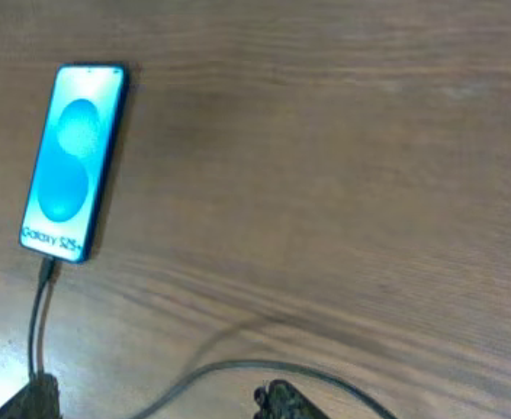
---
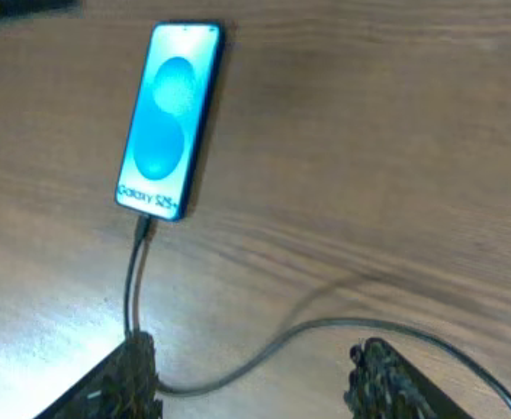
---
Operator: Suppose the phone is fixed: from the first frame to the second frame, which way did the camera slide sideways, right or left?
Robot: left
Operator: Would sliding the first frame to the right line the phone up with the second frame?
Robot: yes
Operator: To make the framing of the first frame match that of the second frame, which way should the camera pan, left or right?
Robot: left
